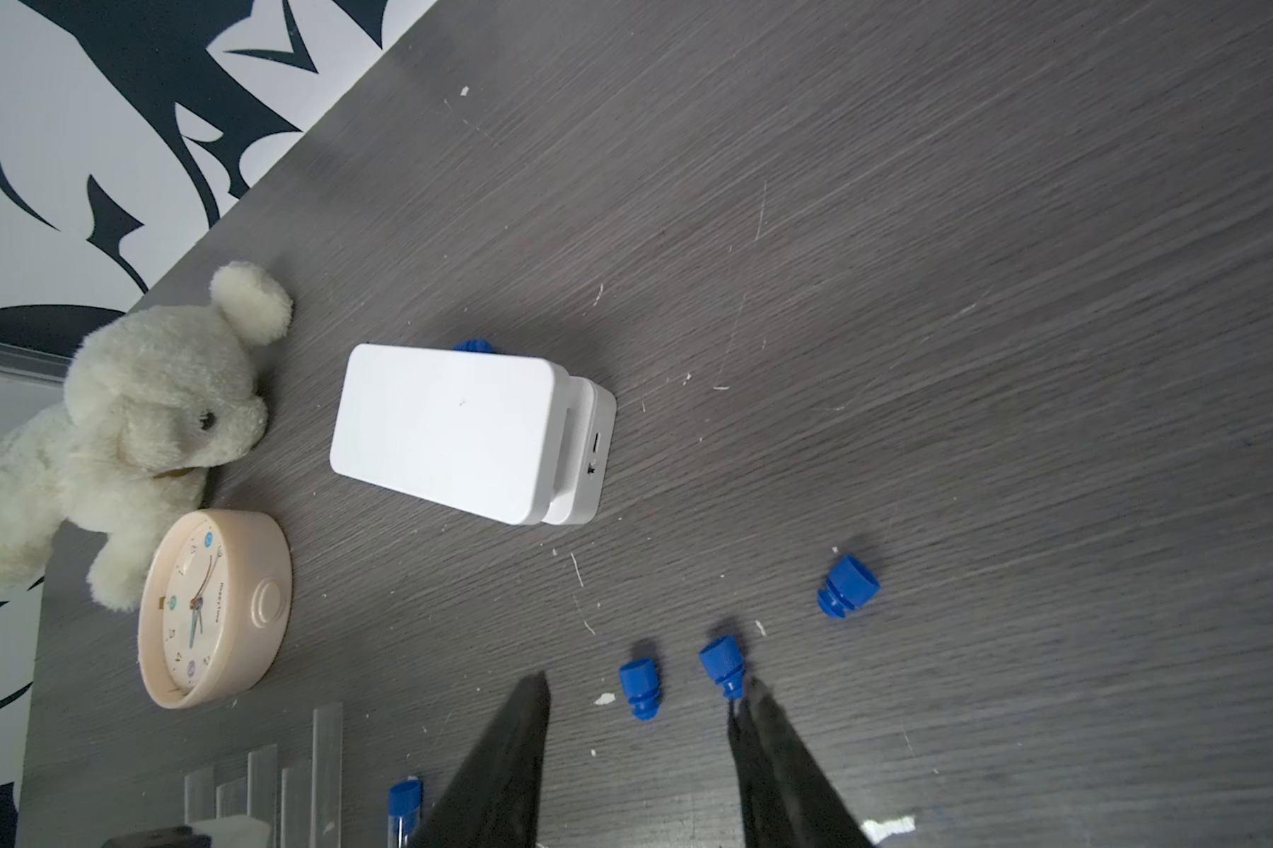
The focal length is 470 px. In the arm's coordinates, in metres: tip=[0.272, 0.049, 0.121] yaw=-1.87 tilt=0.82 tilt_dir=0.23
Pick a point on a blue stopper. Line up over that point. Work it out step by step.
Blue stopper: pixel (851, 584)
Going straight down, the gripper lands at: (794, 619)
Offset right in the picture ≈ 0.025 m
Offset up in the picture ≈ 0.015 m
Picture right, in the arm's axes = (cos(yaw), sin(yaw)) = (cos(-1.87), sin(-1.87)) = (-0.295, -0.956)
Picture up, in the arm's axes = (-sin(yaw), cos(yaw)) = (0.956, -0.295)
Move = offset right · picture right + offset up · picture up = 0.025 · (-0.295, -0.956) + 0.015 · (0.956, -0.295) = (0.007, -0.028) m
New position = tip + move = (0.272, 0.049) + (0.007, -0.028) = (0.279, 0.021) m
Length of the move = √(0.007² + (-0.028)²) = 0.029 m
Lined up to begin with (within 0.02 m)? 0.029 ≥ 0.02, so no
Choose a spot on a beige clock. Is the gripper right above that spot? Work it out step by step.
Beige clock: pixel (219, 581)
Going straight down, the gripper lands at: (794, 619)
Offset right in the picture ≈ -0.377 m
Offset up in the picture ≈ 0.003 m
Picture right, in the arm's axes = (cos(yaw), sin(yaw)) = (cos(-1.87), sin(-1.87)) = (-0.295, -0.956)
Picture up, in the arm's axes = (-sin(yaw), cos(yaw)) = (0.956, -0.295)
Move = offset right · picture right + offset up · picture up = -0.377 · (-0.295, -0.956) + 0.003 · (0.956, -0.295) = (0.114, 0.360) m
New position = tip + move = (0.272, 0.049) + (0.114, 0.360) = (0.386, 0.409) m
Length of the move = √(0.114² + 0.360²) = 0.378 m
Lined up (within 0.02 m)? 0.378 ≥ 0.02, so no
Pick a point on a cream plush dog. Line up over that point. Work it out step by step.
Cream plush dog: pixel (158, 413)
Going straight down, the gripper lands at: (794, 619)
Offset right in the picture ≈ -0.386 m
Offset up in the picture ≈ 0.105 m
Picture right, in the arm's axes = (cos(yaw), sin(yaw)) = (cos(-1.87), sin(-1.87)) = (-0.295, -0.956)
Picture up, in the arm's axes = (-sin(yaw), cos(yaw)) = (0.956, -0.295)
Move = offset right · picture right + offset up · picture up = -0.386 · (-0.295, -0.956) + 0.105 · (0.956, -0.295) = (0.214, 0.338) m
New position = tip + move = (0.272, 0.049) + (0.214, 0.338) = (0.486, 0.387) m
Length of the move = √(0.214² + 0.338²) = 0.400 m
Lined up to begin with (within 0.02 m)? 0.400 ≥ 0.02, so no
